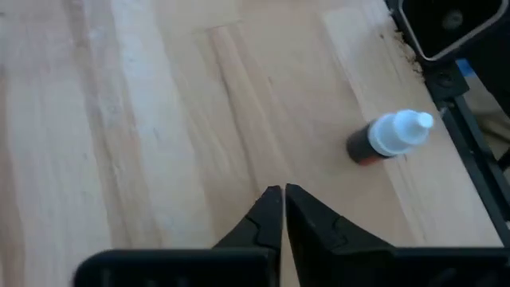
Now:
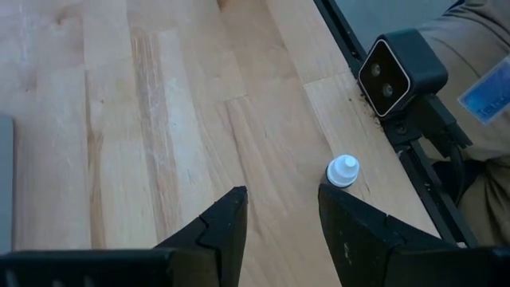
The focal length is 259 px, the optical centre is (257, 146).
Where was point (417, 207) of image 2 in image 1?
[466, 182]
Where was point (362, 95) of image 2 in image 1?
[397, 31]
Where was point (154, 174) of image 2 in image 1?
[100, 135]
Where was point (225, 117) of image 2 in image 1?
[208, 52]
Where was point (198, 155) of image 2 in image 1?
[169, 106]
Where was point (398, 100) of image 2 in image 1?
[468, 33]
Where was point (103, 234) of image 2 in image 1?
[19, 228]
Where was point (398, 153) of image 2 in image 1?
[440, 111]
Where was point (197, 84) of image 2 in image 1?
[164, 1]
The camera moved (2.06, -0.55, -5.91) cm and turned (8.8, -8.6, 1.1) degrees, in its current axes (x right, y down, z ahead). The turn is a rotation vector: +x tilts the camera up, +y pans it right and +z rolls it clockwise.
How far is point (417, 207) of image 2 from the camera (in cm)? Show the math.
Same point in image 1: (466, 182)
Lens distortion: small
Without the rotation = (466, 182) rotated by (-8.8, 8.6, -1.1) degrees = (551, 228)
Parallax in x = 551 - 417 = 134 px
Pixels from centre = 551 - 257 = 294 px
Depth = (focal length * move right - pixels from centre * move ahead) / parallax = (259 * 2.06 - 294 * (-5.91)) / 134 = (533.54 - (-1737.54)) / 134 = 2271.08 / 134 = 16.9 cm
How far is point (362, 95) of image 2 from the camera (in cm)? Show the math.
Same point in image 1: (397, 31)
Lens distortion: small
Without the rotation = (397, 31) rotated by (-8.8, 8.6, -1.1) degrees = (440, 64)
Parallax in x = 440 - 362 = 78 px
Pixels from centre = 440 - 257 = 183 px
Depth = (focal length * move right - pixels from centre * move ahead) / parallax = (259 * 2.06 - 183 * (-5.91)) / 78 = (533.54 - (-1081.53)) / 78 = 1615.07 / 78 = 20.7 cm
